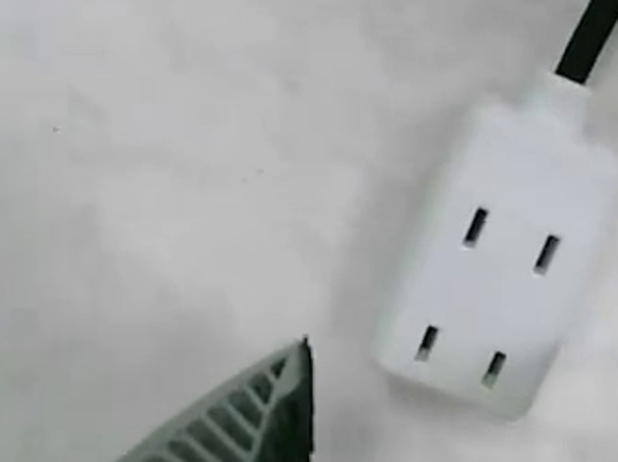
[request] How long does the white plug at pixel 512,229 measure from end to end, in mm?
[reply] Roughly 62 mm at its longest.
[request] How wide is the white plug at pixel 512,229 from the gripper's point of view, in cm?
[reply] Just about 3.1 cm.
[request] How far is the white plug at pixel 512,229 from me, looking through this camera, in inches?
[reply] Estimated at 5.9 in.
